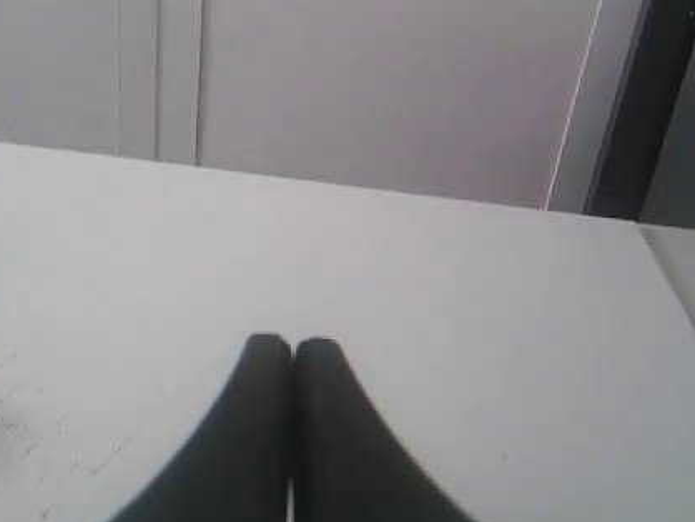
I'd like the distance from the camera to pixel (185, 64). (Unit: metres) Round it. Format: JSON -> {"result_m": 1.00}
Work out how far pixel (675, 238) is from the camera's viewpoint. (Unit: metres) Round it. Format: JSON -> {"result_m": 0.72}
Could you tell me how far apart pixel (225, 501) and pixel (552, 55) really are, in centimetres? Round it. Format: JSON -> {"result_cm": 95}
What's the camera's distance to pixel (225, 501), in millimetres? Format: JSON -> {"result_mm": 76}
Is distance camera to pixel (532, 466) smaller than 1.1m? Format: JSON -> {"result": true}
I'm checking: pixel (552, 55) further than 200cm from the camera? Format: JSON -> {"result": false}
